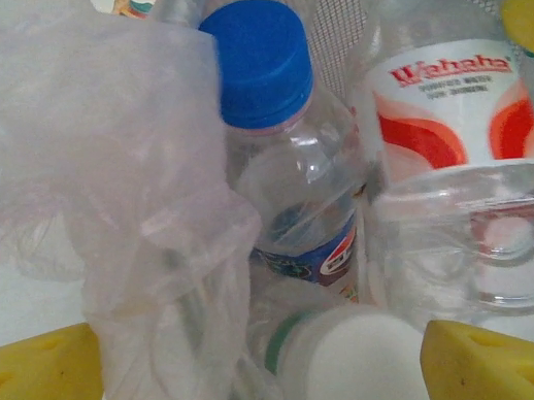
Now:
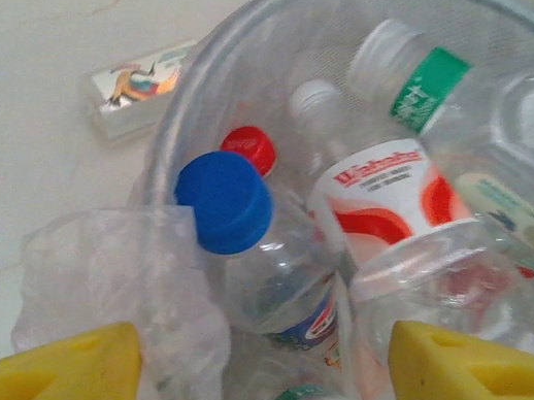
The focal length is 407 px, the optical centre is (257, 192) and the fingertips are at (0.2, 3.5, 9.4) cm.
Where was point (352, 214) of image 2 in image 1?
[398, 122]
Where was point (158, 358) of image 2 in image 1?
[165, 223]
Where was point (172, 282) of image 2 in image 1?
[186, 126]
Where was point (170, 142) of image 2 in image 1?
out of view
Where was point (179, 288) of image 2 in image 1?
[195, 141]
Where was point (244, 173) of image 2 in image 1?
[287, 21]
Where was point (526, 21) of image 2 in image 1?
out of view
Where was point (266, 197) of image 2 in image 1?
[308, 60]
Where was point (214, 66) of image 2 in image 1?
out of view
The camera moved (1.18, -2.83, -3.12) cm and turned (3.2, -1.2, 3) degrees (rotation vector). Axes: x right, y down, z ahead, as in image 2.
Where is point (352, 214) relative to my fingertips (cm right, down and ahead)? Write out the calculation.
Match in image 1: (398, 122)
Lens distortion: small
Without the rotation = (398, 122) rotated by (-3.2, 1.2, -3) degrees = (403, 137)
Disparity in y = 137 - 214 = -77 px
Pixels from centre = 137 - 192 = -55 px
Depth = (focal length * move down - pixels from centre * move ahead) / disparity = (407 * (-2.83) - (-55) * (-3.12)) / (-77) = (-1151.81 - 171.6) / (-77) = -1323.41 / (-77) = 17.2 cm
Right of the camera = (x - centre x) * depth / focal length = (352 - 257) * 17.2 / 407 = 4.0 cm
Down from the camera = (y - centre y) * depth / focal length = (214 - 192) * 17.2 / 407 = 0.9 cm
Offset = (right, down, depth) - fingertips = (4.0, 0.9, 17.2) - (0.2, 3.5, 9.4) = (3.8, -2.6, 7.8) cm
Between the fingers? no
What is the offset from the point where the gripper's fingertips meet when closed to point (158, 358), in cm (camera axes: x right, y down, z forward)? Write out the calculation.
Match in image 1: (165, 223)
Lens distortion: small
Without the rotation = (165, 223) rotated by (-3.2, 1.2, -3) degrees = (176, 250)
Disparity in y = 250 - 358 = -108 px
Pixels from centre = 250 - 192 = 58 px
Depth = (focal length * move down - pixels from centre * move ahead) / disparity = (407 * (-2.83) - 58 * (-3.12)) / (-108) = (-1151.81 - (-180.96)) / (-108) = -970.85 / (-108) = 9.0 cm
Right of the camera = (x - centre x) * depth / focal length = (158 - 257) * 9.0 / 407 = -2.2 cm
Down from the camera = (y - centre y) * depth / focal length = (358 - 192) * 9.0 / 407 = 3.7 cm
Offset = (right, down, depth) - fingertips = (-2.2, 3.7, 9.0) - (0.2, 3.5, 9.4) = (-2.4, 0.2, -0.4) cm
Between the fingers? maybe
